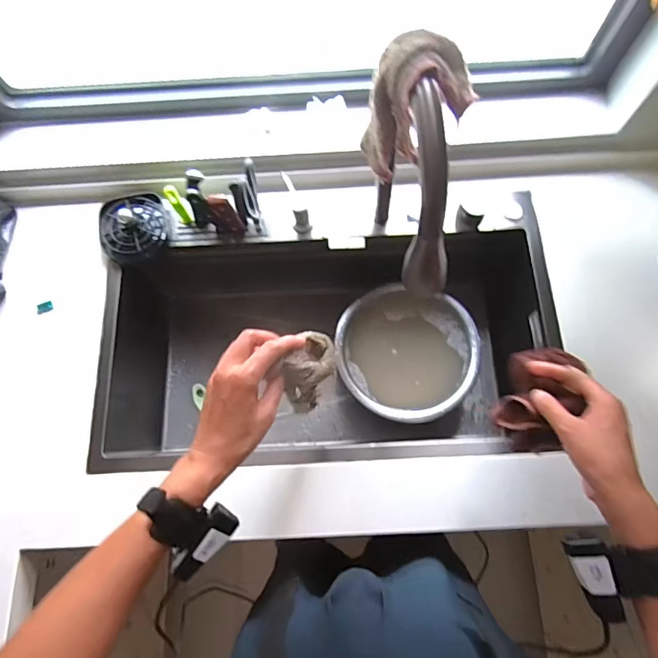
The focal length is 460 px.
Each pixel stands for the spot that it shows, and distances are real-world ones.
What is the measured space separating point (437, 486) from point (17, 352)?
0.711m

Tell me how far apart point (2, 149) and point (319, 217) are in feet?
1.895

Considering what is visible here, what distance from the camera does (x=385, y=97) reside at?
443 millimetres

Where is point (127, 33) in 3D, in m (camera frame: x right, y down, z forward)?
(-0.367, -0.538, 0.834)

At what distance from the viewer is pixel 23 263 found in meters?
0.799

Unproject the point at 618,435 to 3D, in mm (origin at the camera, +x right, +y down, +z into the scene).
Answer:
(278, 103, 440)

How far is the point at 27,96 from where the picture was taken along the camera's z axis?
791mm

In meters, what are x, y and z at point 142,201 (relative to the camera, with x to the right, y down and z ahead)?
(-0.329, -0.225, 0.806)

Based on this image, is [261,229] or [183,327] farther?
[183,327]

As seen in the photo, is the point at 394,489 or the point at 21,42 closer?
the point at 394,489

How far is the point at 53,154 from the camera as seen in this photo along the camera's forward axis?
86.2 cm

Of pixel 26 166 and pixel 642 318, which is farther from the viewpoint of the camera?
pixel 26 166

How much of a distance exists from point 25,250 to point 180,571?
65.6 cm

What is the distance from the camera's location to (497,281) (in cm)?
87.0

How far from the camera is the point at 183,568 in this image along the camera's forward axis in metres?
0.427

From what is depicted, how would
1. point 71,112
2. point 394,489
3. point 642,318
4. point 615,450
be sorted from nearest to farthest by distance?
point 615,450 → point 394,489 → point 642,318 → point 71,112

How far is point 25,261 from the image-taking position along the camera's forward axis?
801 mm

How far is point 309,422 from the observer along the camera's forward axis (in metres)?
0.917

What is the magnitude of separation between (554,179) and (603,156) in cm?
8.4

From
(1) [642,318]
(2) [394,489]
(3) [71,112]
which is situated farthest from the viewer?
(3) [71,112]

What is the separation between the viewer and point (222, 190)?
0.726 m

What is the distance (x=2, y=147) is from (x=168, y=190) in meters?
0.351

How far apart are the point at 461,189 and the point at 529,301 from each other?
0.263 meters
